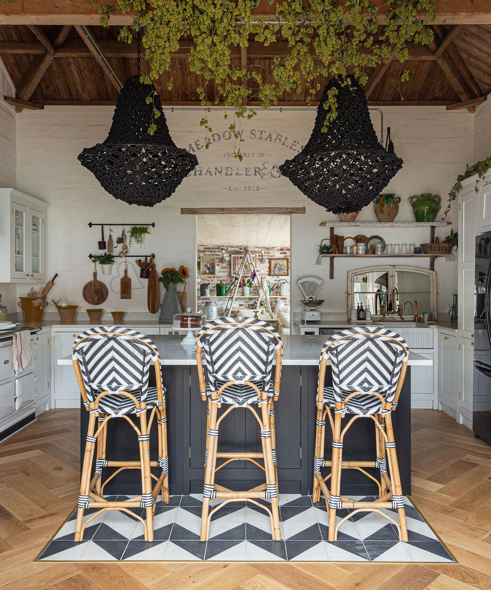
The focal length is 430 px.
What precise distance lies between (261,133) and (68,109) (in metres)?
2.49

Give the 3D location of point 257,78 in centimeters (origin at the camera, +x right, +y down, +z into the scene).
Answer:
(8, -139, 278)

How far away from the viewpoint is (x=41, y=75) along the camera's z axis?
5121mm

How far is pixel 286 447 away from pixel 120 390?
1.18m

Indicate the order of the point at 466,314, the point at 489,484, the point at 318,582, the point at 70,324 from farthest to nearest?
the point at 70,324, the point at 466,314, the point at 489,484, the point at 318,582

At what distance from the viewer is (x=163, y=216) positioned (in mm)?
5594

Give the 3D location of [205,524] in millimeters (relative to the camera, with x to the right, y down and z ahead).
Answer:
(-216, 1227, 2314)

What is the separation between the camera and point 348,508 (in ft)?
7.41

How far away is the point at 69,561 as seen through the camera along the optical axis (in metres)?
2.16

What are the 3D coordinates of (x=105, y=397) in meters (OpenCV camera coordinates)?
(-0.78, 0.57, 2.41)

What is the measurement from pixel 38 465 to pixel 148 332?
1.97 metres

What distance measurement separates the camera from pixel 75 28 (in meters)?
4.20

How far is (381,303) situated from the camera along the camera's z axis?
18.0 feet

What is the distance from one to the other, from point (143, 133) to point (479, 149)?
460cm

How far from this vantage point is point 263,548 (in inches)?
88.7

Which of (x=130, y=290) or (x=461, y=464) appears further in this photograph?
(x=130, y=290)

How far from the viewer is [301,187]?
266 centimetres

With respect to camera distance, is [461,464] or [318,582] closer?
[318,582]

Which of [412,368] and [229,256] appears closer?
[412,368]

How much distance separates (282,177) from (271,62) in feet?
4.43

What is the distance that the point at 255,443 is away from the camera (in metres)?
2.81

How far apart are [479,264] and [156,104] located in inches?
119

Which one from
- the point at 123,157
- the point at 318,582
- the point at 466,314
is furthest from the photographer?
the point at 466,314
